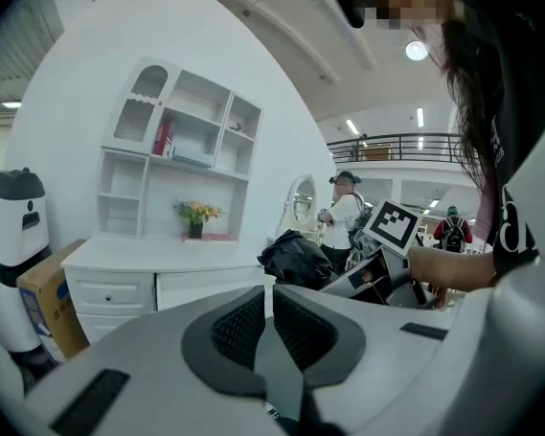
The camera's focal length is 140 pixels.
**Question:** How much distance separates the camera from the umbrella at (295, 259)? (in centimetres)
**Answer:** 21.9 cm

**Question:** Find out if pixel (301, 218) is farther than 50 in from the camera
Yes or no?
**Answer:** yes

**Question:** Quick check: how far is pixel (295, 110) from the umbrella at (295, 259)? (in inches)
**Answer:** 78.5 in

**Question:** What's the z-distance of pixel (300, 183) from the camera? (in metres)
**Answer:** 1.764 m

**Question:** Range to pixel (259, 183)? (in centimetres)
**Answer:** 142.0 cm

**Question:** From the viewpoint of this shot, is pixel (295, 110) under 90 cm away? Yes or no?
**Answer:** no

